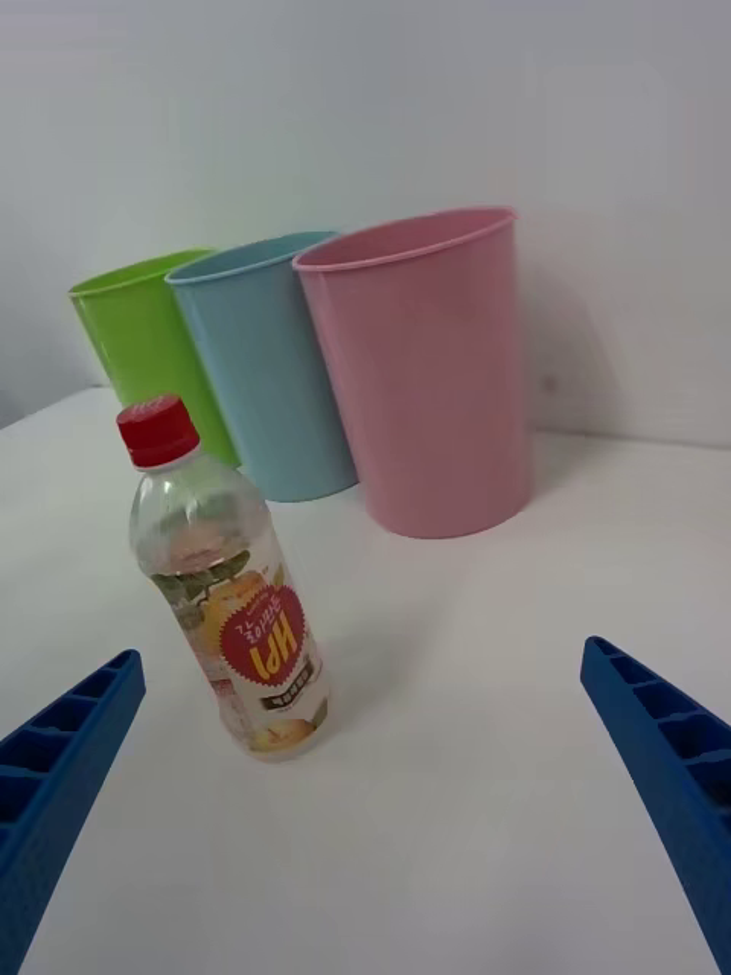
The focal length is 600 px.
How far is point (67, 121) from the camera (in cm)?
77.0
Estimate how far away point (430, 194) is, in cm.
53.0
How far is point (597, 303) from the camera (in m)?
0.499
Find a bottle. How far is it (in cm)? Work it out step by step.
Pixel: (229, 602)
Opposite edges: (163, 596), (281, 554)
Size in pixels = √((281 − 163)² + (596 − 554)²) = 125 px
Actual size ≈ 5.9 cm
Depth = focal length × actual size / size in pixels = 600 × 5.9 / 125 = 28.3 cm
